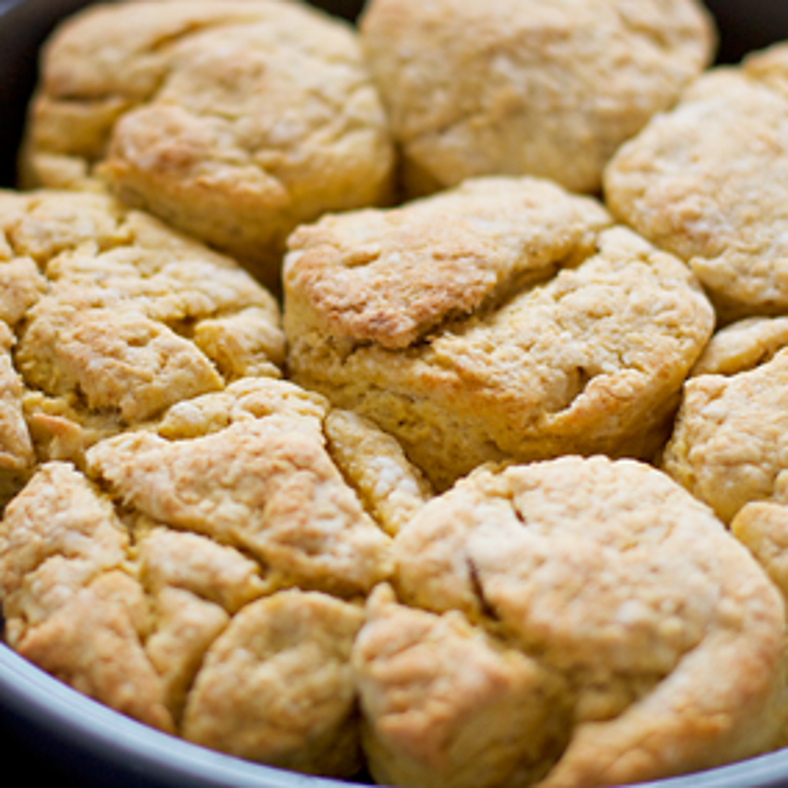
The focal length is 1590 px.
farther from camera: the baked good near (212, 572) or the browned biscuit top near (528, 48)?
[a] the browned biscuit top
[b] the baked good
a
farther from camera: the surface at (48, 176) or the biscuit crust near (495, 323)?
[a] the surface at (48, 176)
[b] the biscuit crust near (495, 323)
a
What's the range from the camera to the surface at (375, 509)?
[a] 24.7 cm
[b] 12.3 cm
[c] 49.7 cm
a
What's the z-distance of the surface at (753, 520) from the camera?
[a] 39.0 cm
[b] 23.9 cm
b
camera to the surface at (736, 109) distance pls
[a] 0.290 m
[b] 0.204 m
a
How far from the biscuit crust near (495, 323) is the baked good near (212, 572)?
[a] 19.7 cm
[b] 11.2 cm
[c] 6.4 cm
c
